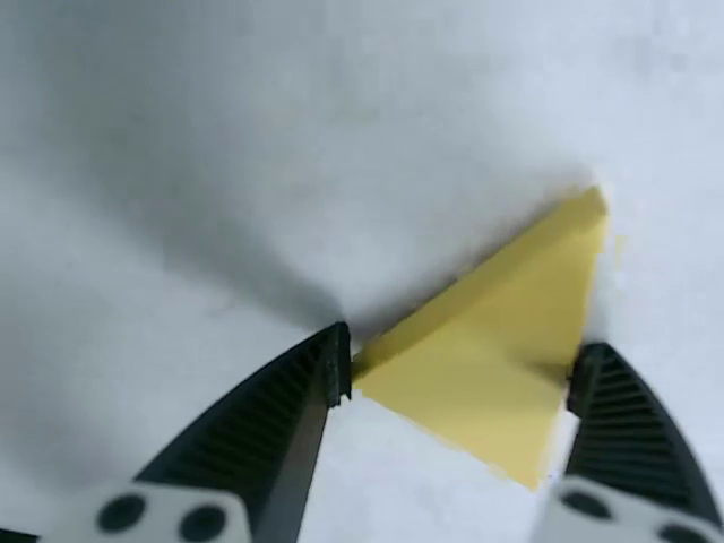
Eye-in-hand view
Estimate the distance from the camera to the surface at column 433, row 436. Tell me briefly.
16.2 cm.
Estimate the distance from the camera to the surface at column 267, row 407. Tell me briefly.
9.9 cm.
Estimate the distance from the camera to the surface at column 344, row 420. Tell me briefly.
16.2 cm.
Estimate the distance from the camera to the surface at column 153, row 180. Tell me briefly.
10.7 cm.
